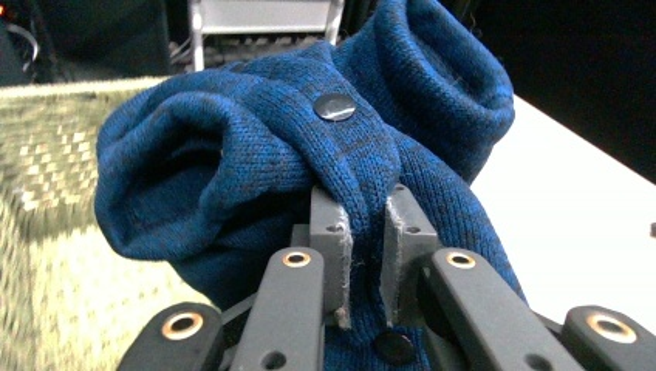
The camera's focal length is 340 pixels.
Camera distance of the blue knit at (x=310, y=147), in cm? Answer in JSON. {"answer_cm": 9.1}
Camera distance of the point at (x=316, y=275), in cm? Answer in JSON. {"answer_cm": 6.5}
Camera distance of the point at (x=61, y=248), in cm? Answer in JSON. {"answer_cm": 26.7}
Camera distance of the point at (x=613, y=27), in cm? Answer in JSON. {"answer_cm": 105.5}
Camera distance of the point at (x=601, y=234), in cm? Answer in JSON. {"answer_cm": 44.8}
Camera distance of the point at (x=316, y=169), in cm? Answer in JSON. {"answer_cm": 9.2}
